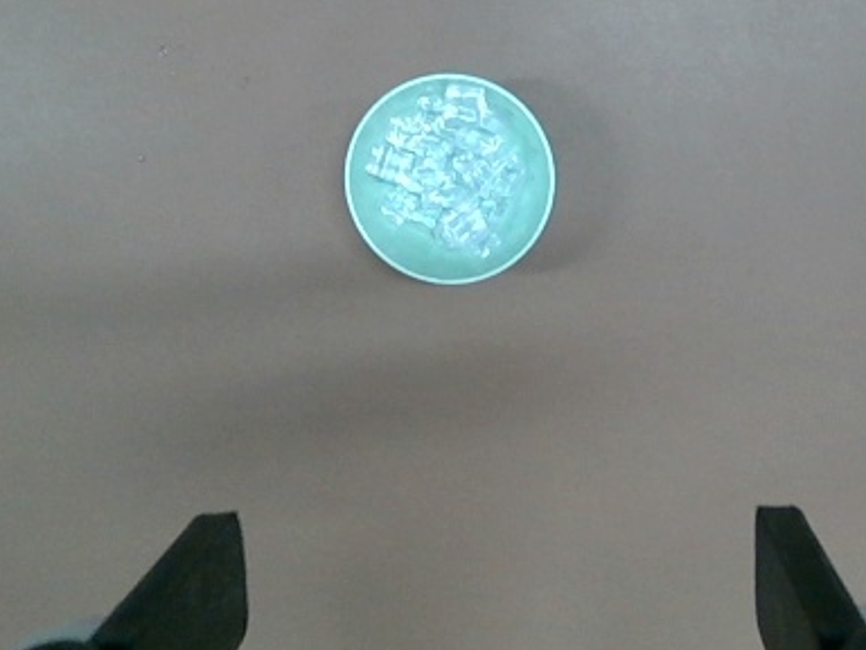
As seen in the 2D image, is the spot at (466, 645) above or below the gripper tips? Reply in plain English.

In the 2D image, the spot at (466, 645) is below the gripper tips.

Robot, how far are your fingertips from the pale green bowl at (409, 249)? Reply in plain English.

The separation between the fingertips and the pale green bowl at (409, 249) measures 0.426 metres.

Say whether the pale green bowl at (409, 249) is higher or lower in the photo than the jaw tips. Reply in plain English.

The pale green bowl at (409, 249) is higher in the photo.

